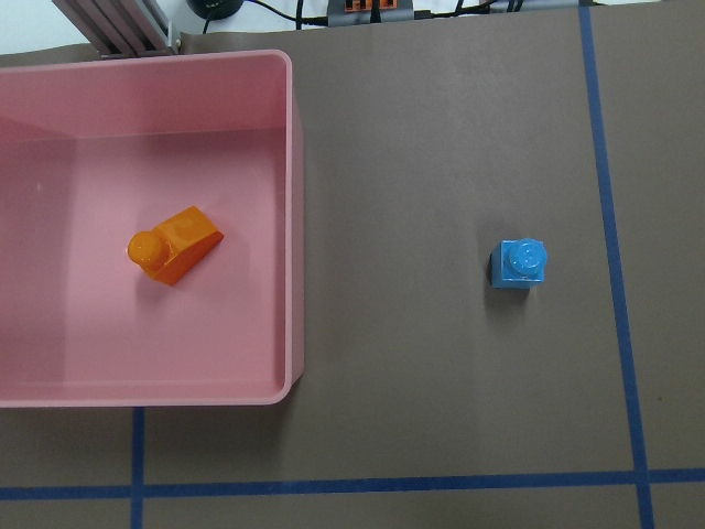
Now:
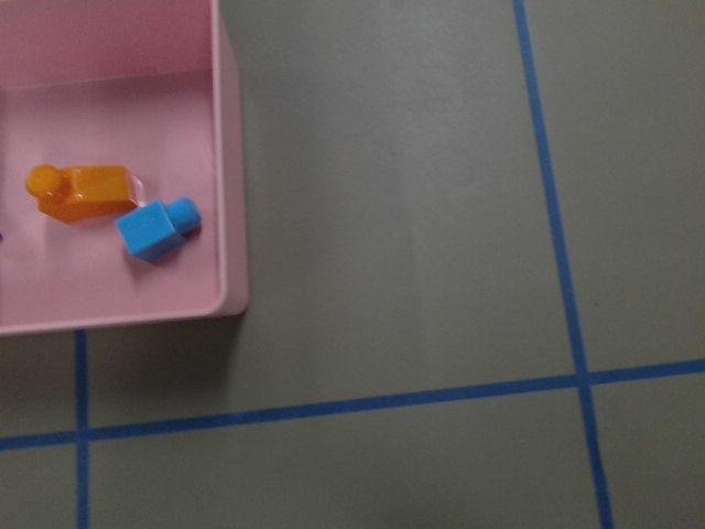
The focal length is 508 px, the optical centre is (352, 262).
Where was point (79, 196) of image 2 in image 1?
moved
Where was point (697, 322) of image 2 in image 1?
out of view
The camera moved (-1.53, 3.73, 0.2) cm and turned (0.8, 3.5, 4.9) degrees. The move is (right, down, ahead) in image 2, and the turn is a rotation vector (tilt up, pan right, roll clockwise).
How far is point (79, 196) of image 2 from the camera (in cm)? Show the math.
Same point in image 1: it moved, so can't triangulate
Depth: about 39.1 cm
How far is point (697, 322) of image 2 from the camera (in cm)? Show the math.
Same point in image 1: out of view, so can't triangulate
Depth: about 40.1 cm
